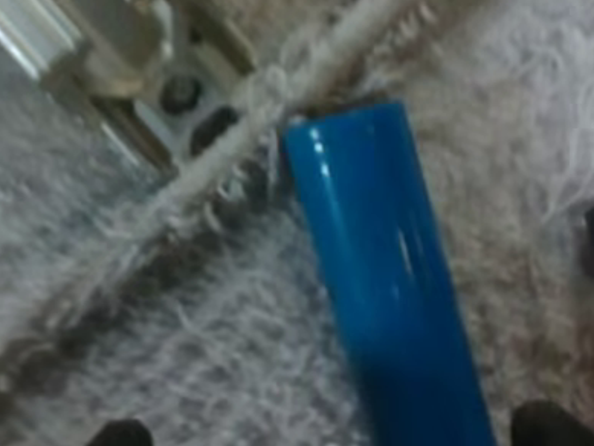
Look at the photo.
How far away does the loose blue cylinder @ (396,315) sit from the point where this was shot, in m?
I'd estimate 0.123 m.
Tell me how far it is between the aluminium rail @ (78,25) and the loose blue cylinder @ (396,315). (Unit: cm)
roughly 5.6 cm
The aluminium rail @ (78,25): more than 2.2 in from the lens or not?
Yes.
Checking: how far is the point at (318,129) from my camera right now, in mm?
Approximately 126 mm.
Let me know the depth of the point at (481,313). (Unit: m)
Estimated at 0.140 m.
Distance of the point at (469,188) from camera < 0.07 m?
No.
